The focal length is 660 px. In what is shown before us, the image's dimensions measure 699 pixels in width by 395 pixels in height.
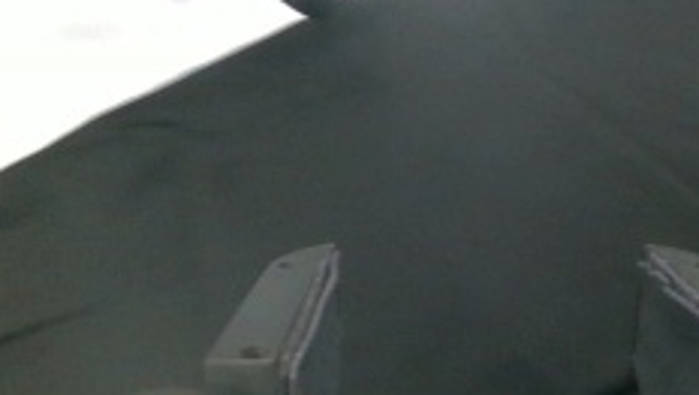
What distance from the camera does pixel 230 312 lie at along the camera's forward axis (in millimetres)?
164

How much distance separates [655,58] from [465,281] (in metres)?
0.093

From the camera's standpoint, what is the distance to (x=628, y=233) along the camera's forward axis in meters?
0.154

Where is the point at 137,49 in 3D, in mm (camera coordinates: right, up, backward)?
(-69, 48, -231)

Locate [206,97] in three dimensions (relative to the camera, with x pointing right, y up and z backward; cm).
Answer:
(-4.3, 3.0, -20.9)

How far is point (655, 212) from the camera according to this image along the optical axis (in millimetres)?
156

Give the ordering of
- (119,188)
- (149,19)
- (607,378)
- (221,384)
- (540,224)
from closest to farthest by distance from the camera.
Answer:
(221,384) < (607,378) < (540,224) < (119,188) < (149,19)

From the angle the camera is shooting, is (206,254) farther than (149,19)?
No

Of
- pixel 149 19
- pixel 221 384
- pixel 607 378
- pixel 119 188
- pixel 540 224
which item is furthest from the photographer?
pixel 149 19

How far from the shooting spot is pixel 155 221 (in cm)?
18.4

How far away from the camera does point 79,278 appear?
179 millimetres

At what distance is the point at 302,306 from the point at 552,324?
8.1cm

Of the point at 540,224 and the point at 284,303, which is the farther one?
the point at 540,224

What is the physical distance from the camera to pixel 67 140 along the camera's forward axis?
21.0 centimetres

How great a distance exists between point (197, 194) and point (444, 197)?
0.068m

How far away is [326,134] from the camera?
0.631 feet

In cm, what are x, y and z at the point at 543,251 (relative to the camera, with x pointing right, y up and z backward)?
(4.8, -1.3, -15.6)

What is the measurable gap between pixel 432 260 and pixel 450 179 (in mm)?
25

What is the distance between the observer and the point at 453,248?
16.2 cm

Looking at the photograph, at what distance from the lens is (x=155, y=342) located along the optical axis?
0.164 metres

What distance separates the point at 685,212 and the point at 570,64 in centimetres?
5.9

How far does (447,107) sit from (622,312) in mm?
78

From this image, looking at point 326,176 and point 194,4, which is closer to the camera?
point 326,176
